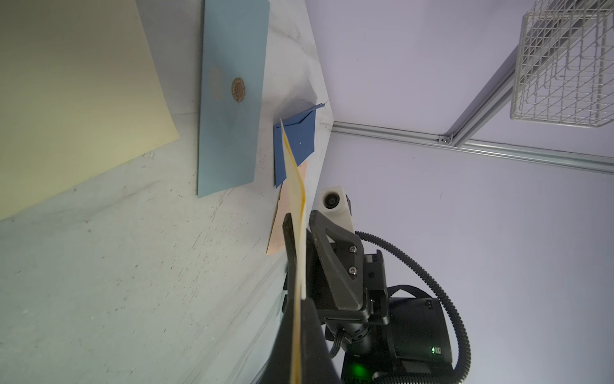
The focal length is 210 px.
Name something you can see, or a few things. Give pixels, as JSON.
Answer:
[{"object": "cream paper", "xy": [296, 189]}]

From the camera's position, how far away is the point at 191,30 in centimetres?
18.3

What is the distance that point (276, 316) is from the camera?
0.58 meters

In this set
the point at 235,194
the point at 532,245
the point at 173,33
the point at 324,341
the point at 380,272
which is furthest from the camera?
the point at 532,245

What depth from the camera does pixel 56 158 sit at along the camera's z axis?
12.2cm

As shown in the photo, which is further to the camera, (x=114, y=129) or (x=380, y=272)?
(x=380, y=272)

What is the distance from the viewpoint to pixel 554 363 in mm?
543

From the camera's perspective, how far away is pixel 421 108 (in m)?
0.59

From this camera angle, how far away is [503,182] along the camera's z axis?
0.64m

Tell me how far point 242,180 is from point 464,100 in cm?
55.7

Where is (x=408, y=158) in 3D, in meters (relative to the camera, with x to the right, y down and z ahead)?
(0.359, -0.098, 0.727)

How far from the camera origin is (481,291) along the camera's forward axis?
1.997 feet

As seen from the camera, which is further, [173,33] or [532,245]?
[532,245]

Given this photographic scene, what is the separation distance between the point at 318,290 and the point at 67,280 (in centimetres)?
18.1

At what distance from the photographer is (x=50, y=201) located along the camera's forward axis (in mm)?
124

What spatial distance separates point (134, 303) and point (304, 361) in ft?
0.64

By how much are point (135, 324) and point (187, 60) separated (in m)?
0.22

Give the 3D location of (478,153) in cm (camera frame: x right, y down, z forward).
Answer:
(55.1, -10.6, 67.1)
